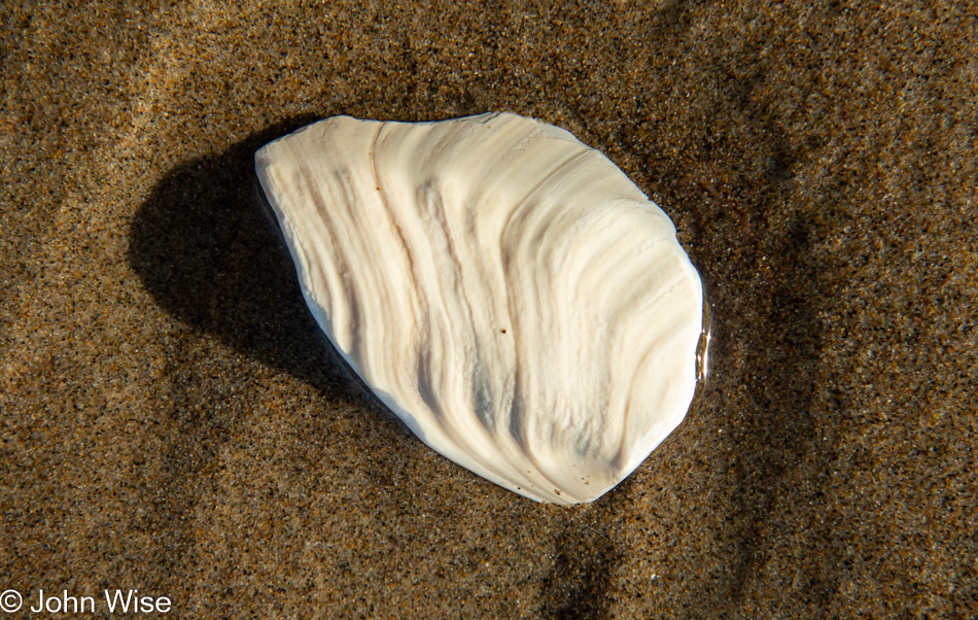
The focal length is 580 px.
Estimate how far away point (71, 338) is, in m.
0.079
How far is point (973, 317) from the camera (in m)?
0.076
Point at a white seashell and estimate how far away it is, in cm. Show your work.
Location: (493, 293)
Edge pixels: (280, 138), (675, 425)
Span in the image = √((675 - 280)² + (425 - 138)²) = 488 px
Actual span ≈ 6.1 cm
Distance = focal length · actual span / span in the image = 580 · 6.1 / 488 = 7.2 cm
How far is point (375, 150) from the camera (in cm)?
7.4
